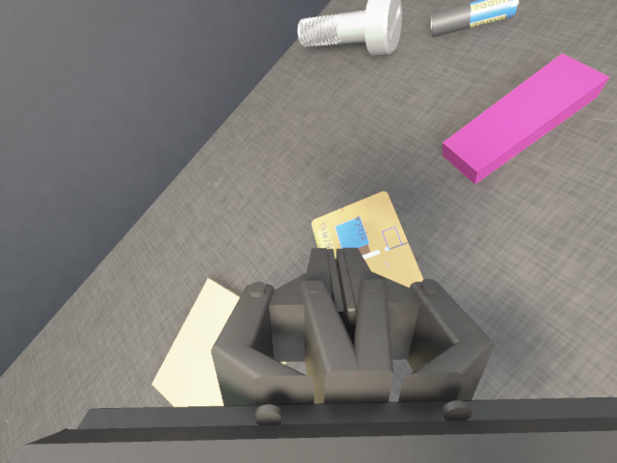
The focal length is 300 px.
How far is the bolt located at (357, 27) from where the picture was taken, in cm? 21.7 centimeters.
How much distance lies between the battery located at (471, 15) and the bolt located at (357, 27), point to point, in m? Roughly 0.076 meters.
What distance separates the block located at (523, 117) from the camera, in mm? 161 millimeters or so.
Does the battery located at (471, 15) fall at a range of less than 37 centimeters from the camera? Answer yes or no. yes
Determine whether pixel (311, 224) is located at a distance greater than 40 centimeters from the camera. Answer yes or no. no
